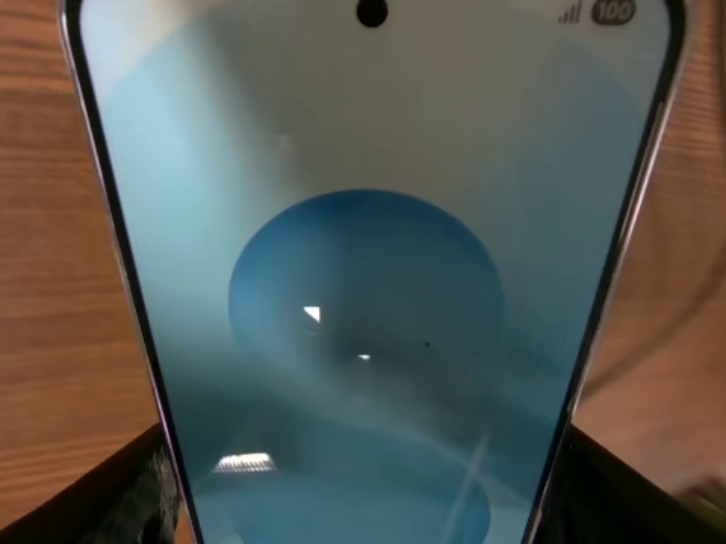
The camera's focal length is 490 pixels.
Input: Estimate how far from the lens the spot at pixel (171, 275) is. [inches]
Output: Around 3.0 inches.
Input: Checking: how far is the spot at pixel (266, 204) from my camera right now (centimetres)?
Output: Around 7.1 centimetres.
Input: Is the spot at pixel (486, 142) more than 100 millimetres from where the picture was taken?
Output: No.
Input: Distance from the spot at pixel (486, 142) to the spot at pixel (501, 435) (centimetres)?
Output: Around 5.3 centimetres.
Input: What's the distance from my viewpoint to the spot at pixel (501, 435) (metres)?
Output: Around 0.089 metres.
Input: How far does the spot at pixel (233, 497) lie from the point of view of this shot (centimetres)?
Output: Around 9.2 centimetres.
